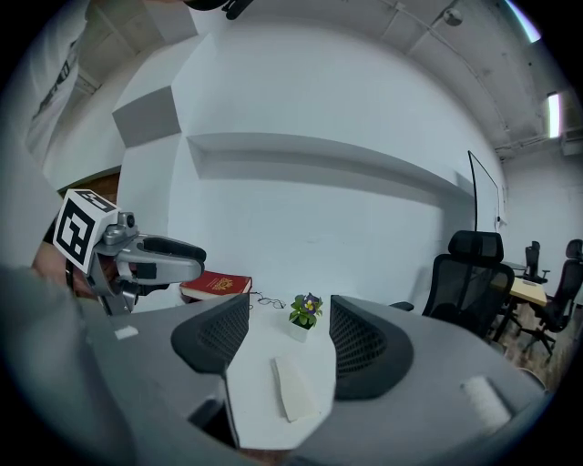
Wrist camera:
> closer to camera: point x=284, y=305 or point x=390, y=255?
point x=284, y=305
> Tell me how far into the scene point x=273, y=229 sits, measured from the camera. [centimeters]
63.4
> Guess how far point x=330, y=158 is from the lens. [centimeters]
62.8
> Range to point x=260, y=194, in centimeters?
61.9
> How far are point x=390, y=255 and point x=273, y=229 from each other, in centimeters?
67.6
